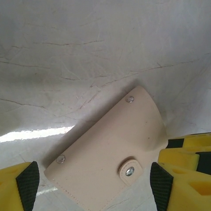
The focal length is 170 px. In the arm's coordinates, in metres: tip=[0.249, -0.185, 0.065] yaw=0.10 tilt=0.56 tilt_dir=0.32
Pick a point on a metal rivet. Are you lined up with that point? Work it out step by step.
Metal rivet: pixel (130, 99)
Going straight down, the gripper lands at: (60, 134)
Gap right in the picture ≈ 0.057 m
Gap up in the picture ≈ 0.021 m
Picture right, in the arm's axes = (cos(yaw), sin(yaw)) = (cos(0.10), sin(0.10)) = (0.995, 0.100)
Picture up, in the arm's axes = (-sin(yaw), cos(yaw)) = (-0.100, 0.995)
Move = gap right × picture right + gap up × picture up = 0.057 × (0.995, 0.100) + 0.021 × (-0.100, 0.995) = (0.055, 0.027) m
Goal = tip + move = (0.249, -0.185) + (0.055, 0.027) = (0.304, -0.158) m
Distance to move = √(0.055² + 0.027²) = 0.061 m
Lined up (within 0.02 m)? 0.061 ≥ 0.02, so no
